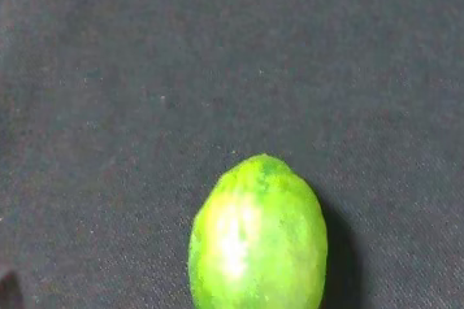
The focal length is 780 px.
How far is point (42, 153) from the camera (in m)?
0.41
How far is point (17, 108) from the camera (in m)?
0.41
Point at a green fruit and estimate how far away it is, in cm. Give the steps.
Pixel: (257, 239)
Opposite edges: (189, 257), (326, 257)
Size in the image = 326 − 189 = 137 px
True size ≈ 6.2 cm
Depth = focal length × true size ÷ size in the image = 780 × 6.2 ÷ 137 = 35.3 cm
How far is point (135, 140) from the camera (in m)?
0.41
